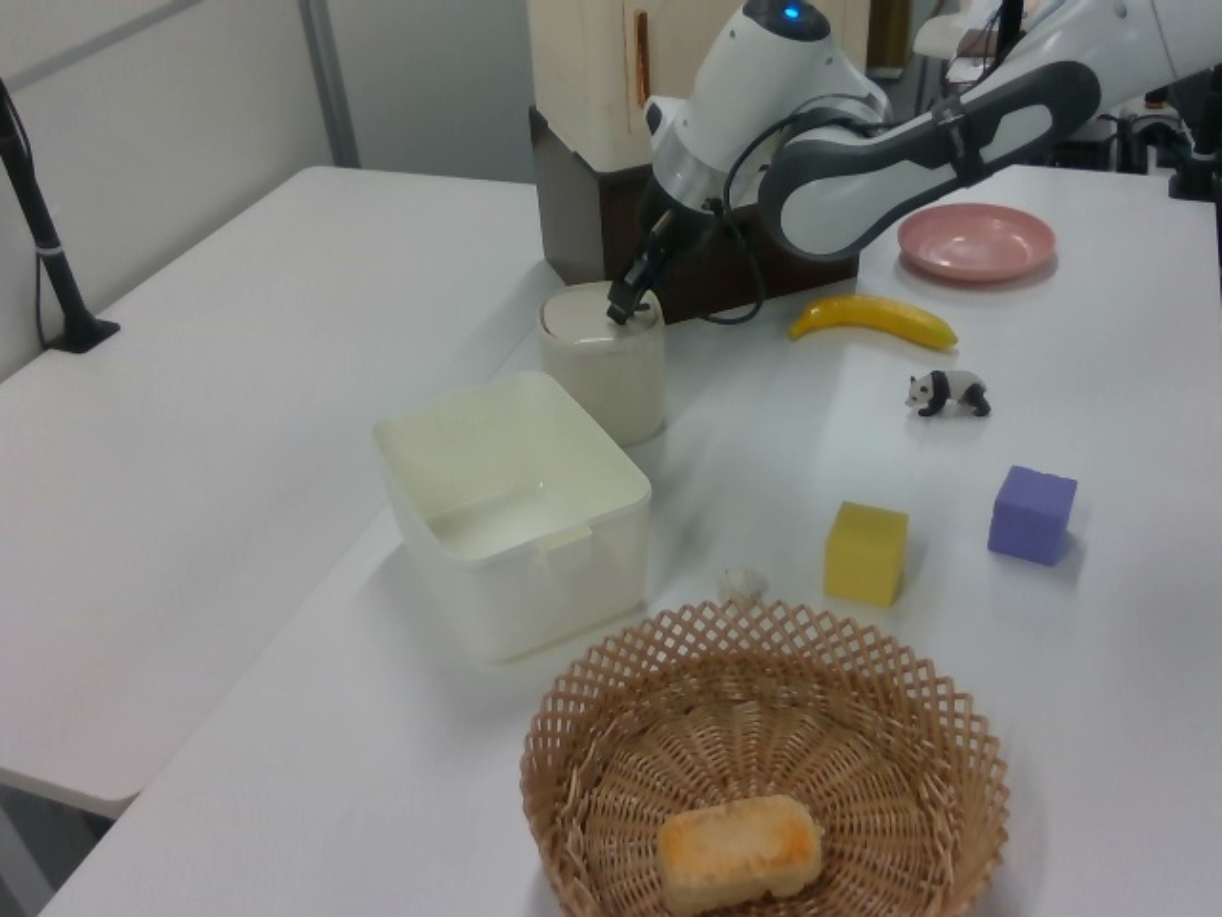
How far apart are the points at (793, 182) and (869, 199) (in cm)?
6.0
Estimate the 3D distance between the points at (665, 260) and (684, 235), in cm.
4.8
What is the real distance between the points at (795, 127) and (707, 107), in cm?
7.5
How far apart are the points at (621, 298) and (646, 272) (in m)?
0.040
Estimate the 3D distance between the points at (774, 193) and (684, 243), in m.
0.165
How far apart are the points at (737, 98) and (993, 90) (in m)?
0.202
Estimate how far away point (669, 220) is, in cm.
105.1
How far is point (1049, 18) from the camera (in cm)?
84.0
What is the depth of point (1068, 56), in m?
0.824
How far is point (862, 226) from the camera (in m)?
0.906
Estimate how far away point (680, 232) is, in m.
1.057
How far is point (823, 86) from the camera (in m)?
0.945
